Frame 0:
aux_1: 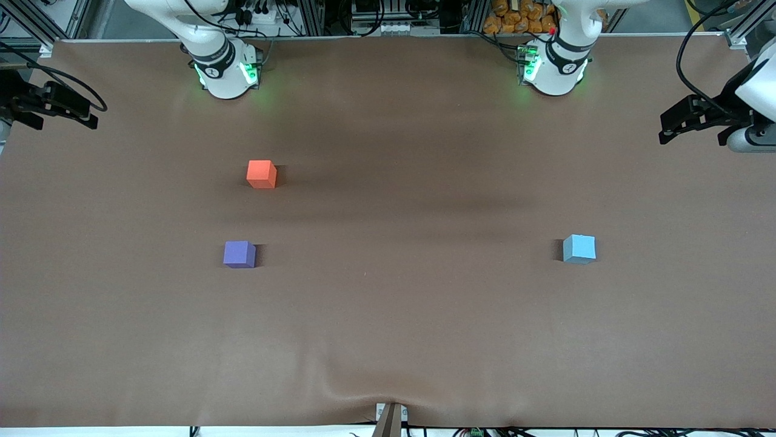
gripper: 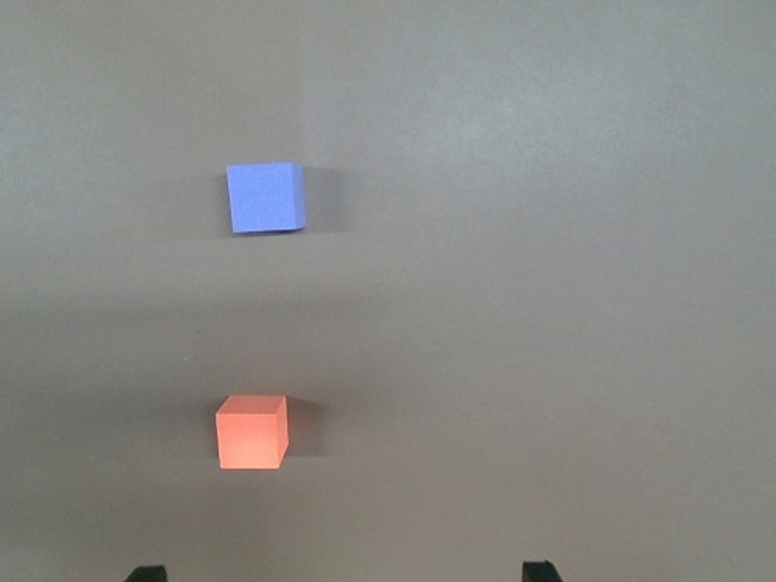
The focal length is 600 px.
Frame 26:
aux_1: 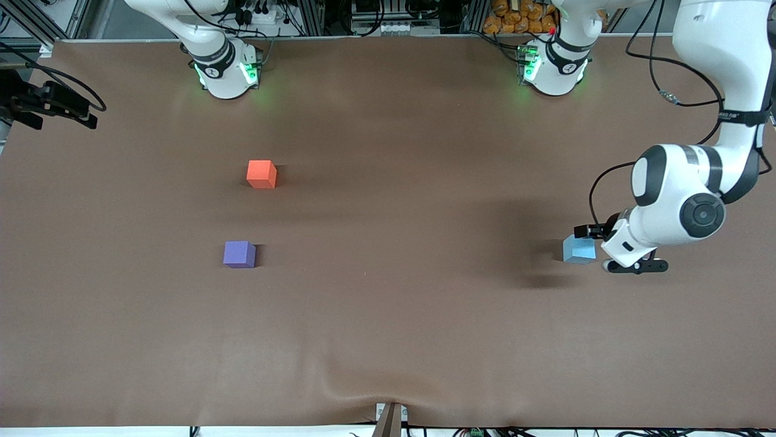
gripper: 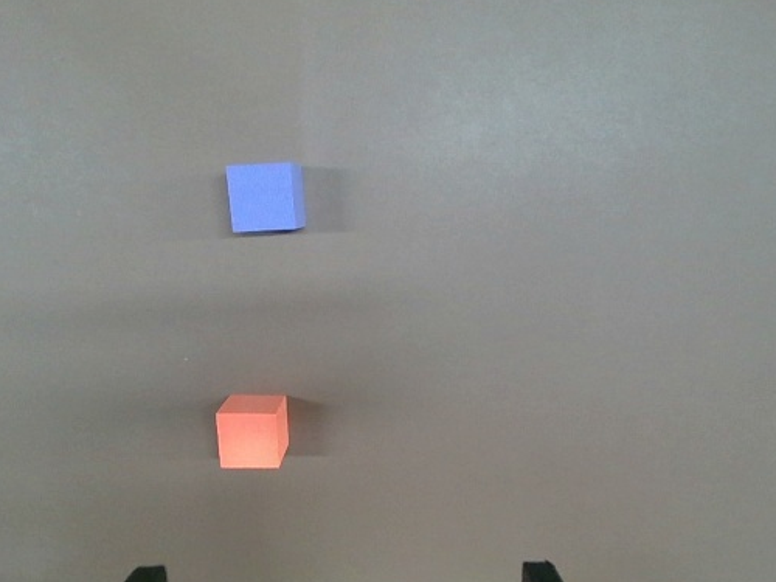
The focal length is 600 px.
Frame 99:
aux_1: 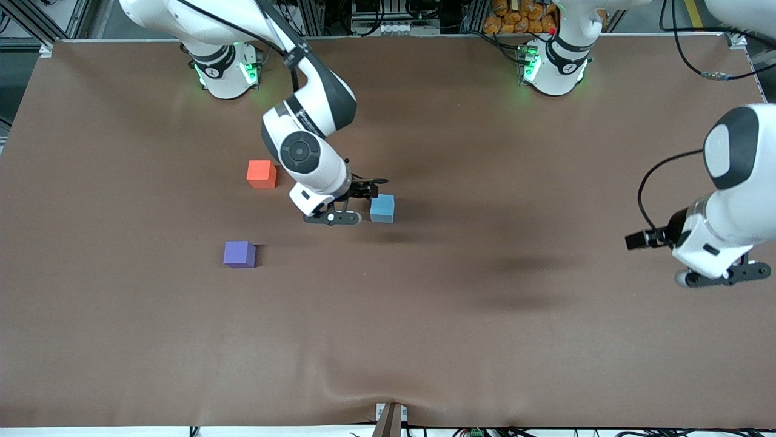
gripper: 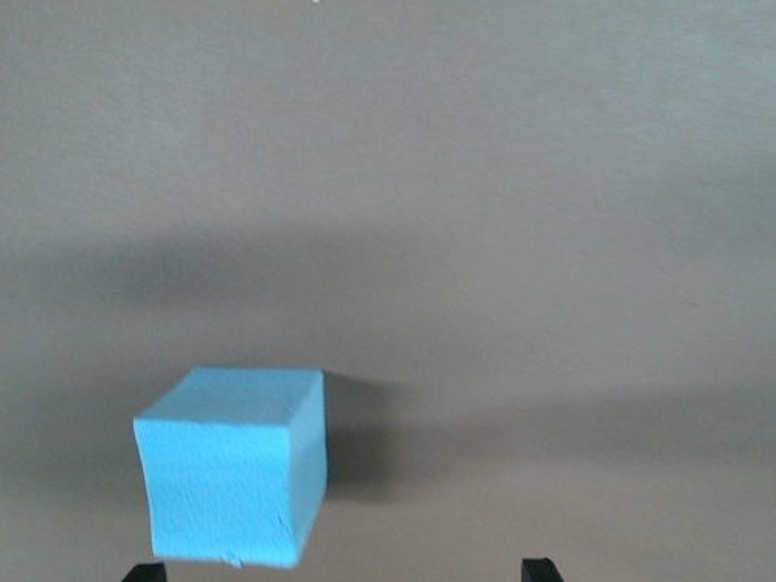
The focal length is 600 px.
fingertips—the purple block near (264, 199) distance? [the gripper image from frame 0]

446 millimeters, roughly.

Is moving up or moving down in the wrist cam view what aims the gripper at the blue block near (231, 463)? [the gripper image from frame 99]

Looks like up.

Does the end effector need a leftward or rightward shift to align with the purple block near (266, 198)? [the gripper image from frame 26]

Going by the photo, left.

